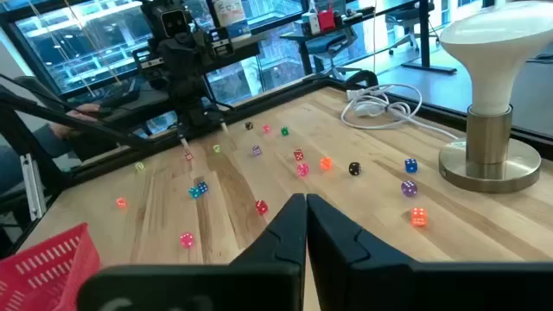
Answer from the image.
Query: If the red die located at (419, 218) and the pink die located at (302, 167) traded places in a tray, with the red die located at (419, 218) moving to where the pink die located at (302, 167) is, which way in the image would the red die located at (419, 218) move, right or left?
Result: left
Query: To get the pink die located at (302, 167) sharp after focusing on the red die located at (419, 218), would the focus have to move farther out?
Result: yes
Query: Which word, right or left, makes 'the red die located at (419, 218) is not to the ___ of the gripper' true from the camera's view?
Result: left
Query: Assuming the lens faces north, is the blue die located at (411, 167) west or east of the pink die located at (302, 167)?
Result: east
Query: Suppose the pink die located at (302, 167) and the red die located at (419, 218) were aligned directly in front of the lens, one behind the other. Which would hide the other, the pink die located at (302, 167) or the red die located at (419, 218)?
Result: the red die
